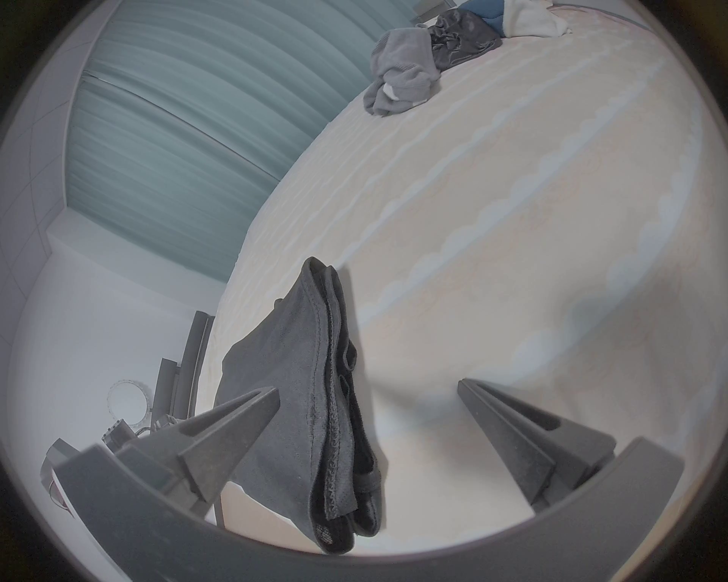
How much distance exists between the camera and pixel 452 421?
7.8cm

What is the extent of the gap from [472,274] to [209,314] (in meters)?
2.662

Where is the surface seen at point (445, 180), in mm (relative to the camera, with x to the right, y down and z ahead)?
(65, -89, 138)

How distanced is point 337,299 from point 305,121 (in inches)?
59.88

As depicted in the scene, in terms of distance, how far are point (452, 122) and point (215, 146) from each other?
1728mm

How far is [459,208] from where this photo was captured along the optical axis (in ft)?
0.393

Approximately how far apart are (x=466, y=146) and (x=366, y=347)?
0.186 metres

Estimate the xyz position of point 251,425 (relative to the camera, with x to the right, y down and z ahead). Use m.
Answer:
(-0.047, 0.056, 0.065)

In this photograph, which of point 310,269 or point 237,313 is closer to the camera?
point 310,269

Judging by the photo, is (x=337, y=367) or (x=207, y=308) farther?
(x=207, y=308)

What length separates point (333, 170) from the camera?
13.81 inches

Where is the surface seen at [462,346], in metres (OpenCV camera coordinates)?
(0.049, 0.028, 0.090)

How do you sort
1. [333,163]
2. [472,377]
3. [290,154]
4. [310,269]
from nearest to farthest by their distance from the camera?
1. [472,377]
2. [310,269]
3. [333,163]
4. [290,154]

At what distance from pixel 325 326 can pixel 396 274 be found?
69 mm

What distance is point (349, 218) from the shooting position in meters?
0.221

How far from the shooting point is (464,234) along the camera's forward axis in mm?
111

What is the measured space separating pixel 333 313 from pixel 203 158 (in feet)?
6.032

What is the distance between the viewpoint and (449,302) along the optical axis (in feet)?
0.339

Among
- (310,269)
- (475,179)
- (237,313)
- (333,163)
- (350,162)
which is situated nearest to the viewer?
(475,179)

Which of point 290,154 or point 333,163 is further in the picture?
point 290,154

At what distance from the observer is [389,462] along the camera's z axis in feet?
0.286

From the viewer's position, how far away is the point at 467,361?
8.5cm

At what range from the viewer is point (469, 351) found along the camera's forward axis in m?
0.086
